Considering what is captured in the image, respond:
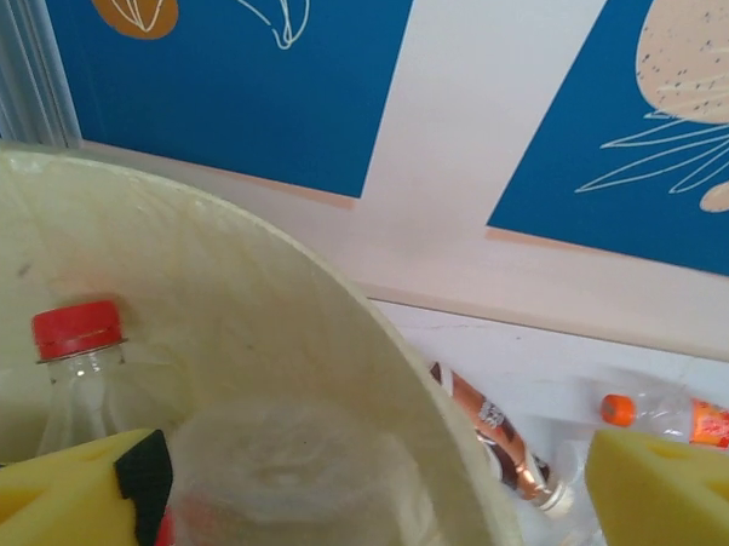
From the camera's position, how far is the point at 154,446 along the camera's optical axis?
8.9cm

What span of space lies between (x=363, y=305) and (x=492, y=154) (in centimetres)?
29.9

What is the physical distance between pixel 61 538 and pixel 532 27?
14.38 inches

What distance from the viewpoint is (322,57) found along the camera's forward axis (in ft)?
1.15

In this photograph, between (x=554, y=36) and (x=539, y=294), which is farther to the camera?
(x=539, y=294)

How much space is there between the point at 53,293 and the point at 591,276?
0.48 metres

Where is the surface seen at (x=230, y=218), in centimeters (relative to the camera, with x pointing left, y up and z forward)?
(4.5, 1.8, 16.1)

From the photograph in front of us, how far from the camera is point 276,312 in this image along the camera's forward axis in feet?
0.58

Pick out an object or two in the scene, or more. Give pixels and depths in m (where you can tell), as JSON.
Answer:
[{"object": "red-capped bottle", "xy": [81, 350], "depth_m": 0.195}, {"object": "blurred clear bottle", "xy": [291, 471]}]

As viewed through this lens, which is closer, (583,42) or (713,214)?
(583,42)

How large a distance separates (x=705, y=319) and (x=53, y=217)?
2.055 feet

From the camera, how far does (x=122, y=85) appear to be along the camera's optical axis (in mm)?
377

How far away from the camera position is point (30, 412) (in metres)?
0.21

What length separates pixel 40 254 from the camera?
179 mm

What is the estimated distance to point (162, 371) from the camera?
0.21 metres

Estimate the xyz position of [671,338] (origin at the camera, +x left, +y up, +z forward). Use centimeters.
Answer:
(-37.2, -7.9, 56.7)

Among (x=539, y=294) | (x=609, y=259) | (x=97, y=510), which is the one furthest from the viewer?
(x=539, y=294)

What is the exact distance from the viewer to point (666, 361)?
1.842 feet
